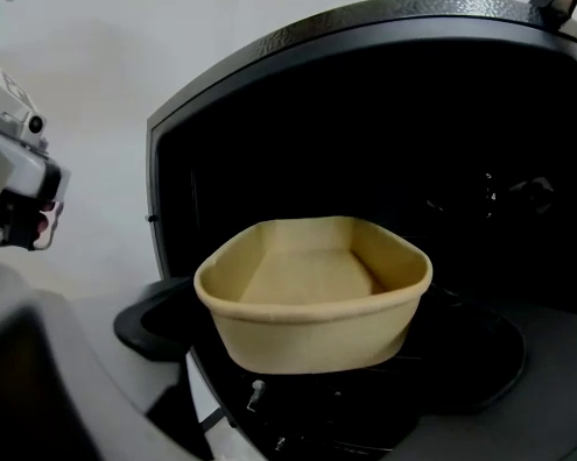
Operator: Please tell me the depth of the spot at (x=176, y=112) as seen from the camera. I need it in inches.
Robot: About 4.6 inches from the camera.
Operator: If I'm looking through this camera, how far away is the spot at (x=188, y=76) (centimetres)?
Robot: Depth: 42.0 centimetres.
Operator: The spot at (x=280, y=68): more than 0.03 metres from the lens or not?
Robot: Yep
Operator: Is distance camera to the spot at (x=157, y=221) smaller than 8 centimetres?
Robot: Nope
